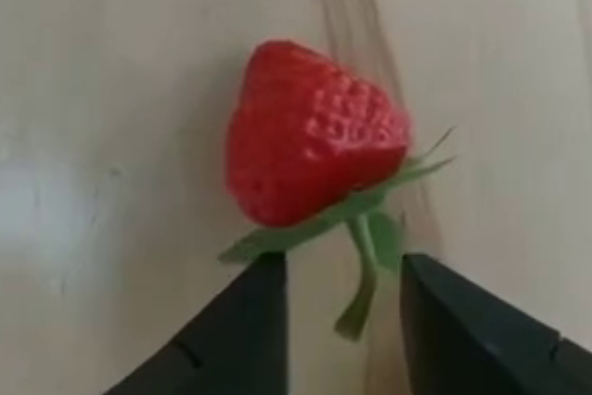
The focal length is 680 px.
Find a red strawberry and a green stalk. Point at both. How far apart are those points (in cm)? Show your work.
Red strawberry: pixel (321, 129), depth ≈ 10.8 cm
Green stalk: pixel (352, 321), depth ≈ 13.1 cm
Offset in the image plane ≈ 3.7 cm
Depth offset = 13.1 - 10.8 = 2.3 cm
Straight-line distance = √(offset in the image plane² + depth offset²) = √(3.7² + 2.3²) = 4.4 cm
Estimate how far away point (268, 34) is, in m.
0.13
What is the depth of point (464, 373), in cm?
8.0
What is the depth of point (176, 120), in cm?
12.6
